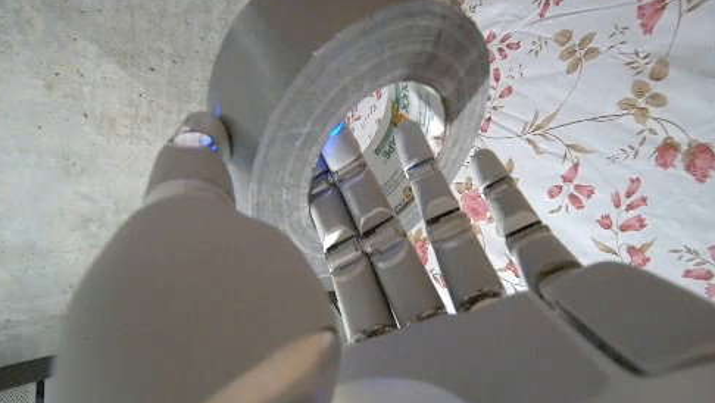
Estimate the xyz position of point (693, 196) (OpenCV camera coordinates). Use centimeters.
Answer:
(37.3, -0.4, 35.6)

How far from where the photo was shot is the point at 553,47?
19.24 inches

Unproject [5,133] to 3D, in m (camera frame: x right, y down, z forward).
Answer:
(-0.750, -0.129, 0.730)

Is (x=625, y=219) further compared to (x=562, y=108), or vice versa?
(x=562, y=108)

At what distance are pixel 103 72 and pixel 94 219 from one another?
38.3cm

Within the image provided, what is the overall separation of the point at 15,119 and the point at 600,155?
3.591 ft

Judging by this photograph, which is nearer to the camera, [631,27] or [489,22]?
[631,27]

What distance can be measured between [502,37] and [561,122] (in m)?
0.171

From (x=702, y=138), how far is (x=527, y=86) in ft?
0.721

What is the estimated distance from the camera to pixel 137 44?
2.628 feet

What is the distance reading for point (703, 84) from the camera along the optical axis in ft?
1.185

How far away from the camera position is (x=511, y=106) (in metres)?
0.534

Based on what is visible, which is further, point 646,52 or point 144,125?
point 144,125

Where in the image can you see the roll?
(333, 78)

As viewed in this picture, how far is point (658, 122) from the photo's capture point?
0.388m

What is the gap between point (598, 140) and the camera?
434 millimetres

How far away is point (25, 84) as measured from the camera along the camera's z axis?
2.348 feet

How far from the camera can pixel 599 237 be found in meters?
0.421
